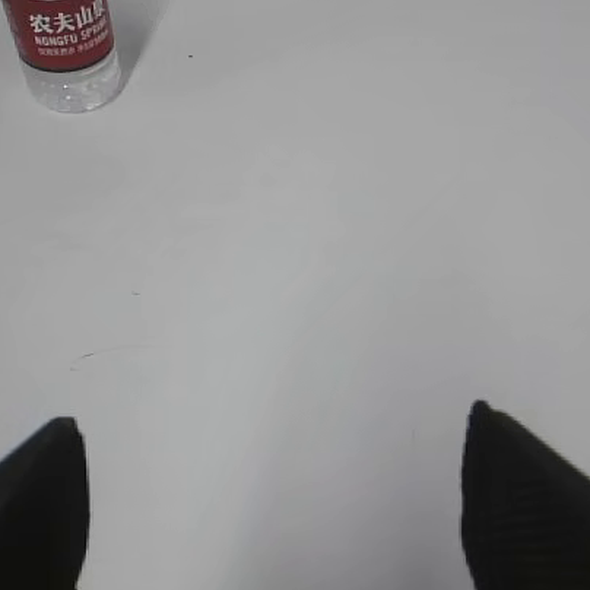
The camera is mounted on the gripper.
need to line the fingers up with the bottle at [62, 22], which way, left or right? Answer in a sentence.
Answer:
To line up with the bottle at [62, 22], the gripper must shift left.
how far forward along the gripper's axis is the bottle at [62, 22] relative to the finger tips
In cm, please. Answer in a sentence.
Answer:
The gripper's remaining advance to be level with the bottle at [62, 22] is 36.3 centimetres.
